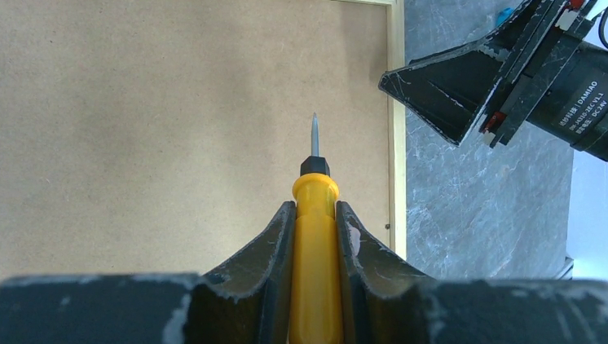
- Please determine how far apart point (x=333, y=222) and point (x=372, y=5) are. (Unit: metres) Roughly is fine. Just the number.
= 0.22
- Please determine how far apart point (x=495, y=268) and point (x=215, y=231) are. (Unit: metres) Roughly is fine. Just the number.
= 0.43
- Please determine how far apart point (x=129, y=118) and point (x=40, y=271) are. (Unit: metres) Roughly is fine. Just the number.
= 0.09
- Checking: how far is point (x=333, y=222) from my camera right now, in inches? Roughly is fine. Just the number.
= 5
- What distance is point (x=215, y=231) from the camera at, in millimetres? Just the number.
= 230
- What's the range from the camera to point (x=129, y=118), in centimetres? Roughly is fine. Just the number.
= 19
